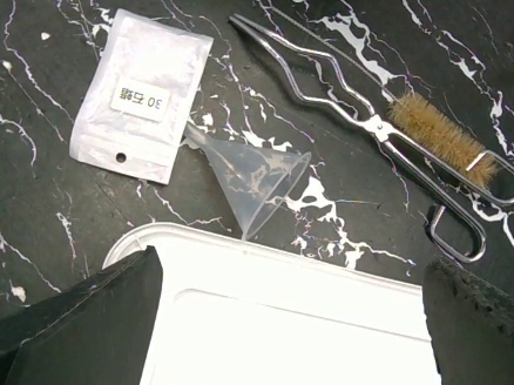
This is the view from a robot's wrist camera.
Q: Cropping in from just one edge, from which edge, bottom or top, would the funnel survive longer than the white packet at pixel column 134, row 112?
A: top
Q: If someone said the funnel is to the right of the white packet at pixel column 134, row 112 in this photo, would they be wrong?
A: no
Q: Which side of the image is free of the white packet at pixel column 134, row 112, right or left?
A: right
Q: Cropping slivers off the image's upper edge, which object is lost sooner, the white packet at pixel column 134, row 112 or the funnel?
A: the white packet
